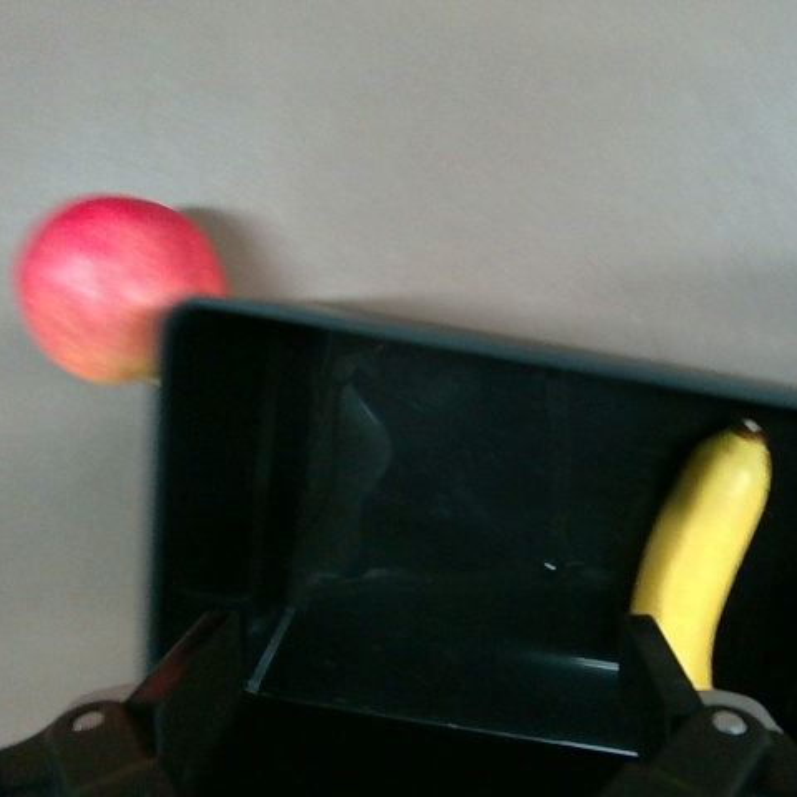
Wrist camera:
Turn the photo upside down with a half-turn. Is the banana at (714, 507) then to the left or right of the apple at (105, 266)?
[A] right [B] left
B
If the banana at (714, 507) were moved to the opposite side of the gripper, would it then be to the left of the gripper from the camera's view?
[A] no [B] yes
B
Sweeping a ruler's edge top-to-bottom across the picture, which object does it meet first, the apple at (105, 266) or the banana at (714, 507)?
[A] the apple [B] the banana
A
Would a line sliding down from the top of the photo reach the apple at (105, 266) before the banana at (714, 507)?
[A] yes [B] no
A
